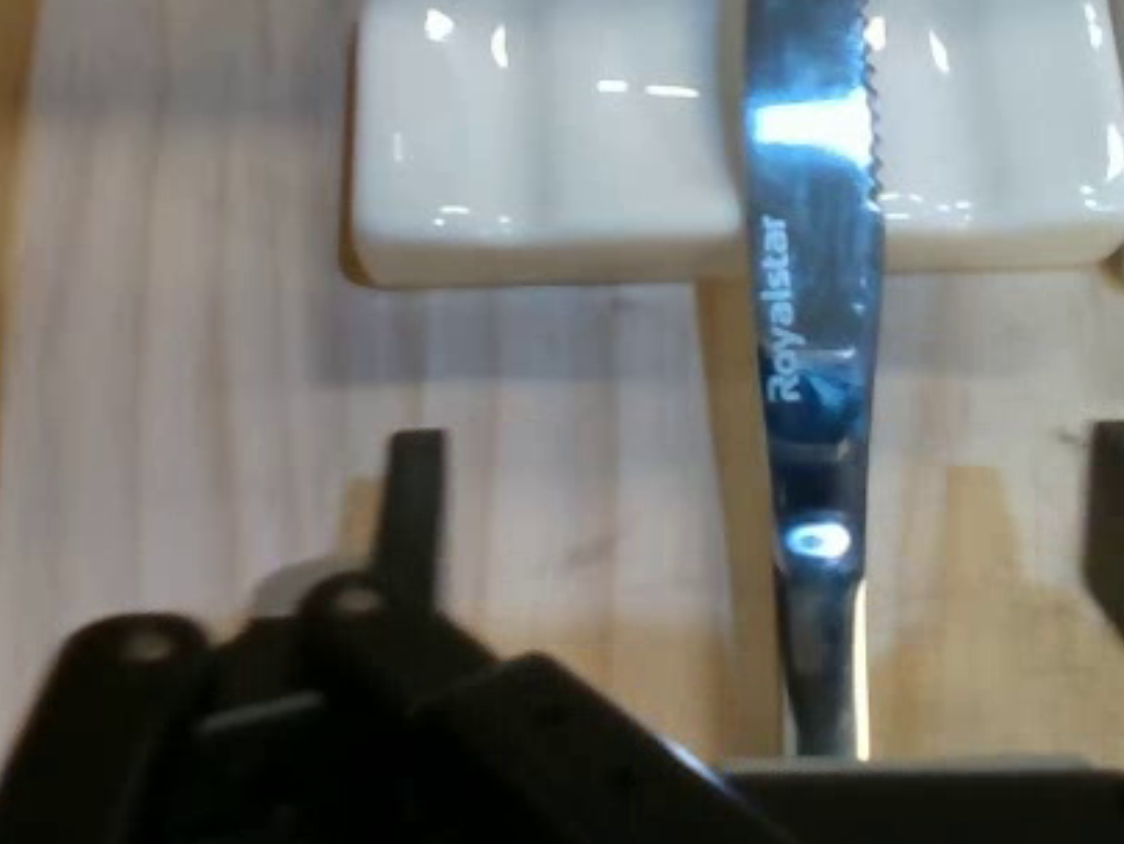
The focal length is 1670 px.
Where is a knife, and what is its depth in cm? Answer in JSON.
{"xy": [806, 73], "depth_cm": 22.4}
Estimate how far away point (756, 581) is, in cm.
23.4
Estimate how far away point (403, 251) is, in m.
0.23
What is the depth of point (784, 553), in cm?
22.8
